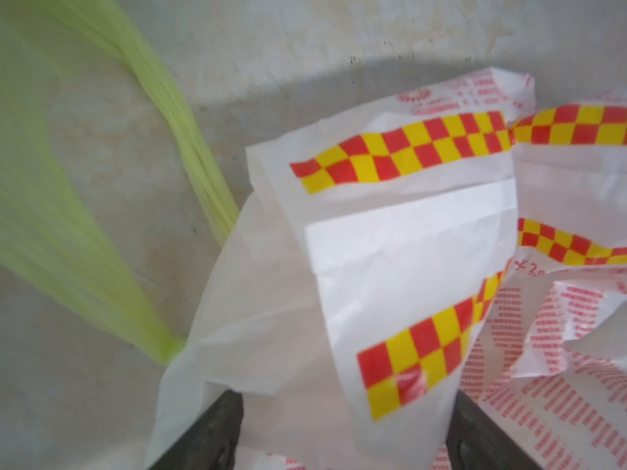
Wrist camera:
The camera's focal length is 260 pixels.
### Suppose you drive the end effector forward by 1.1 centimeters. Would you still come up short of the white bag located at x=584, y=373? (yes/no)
Yes

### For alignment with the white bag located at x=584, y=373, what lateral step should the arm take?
120 millimeters to the right, approximately.

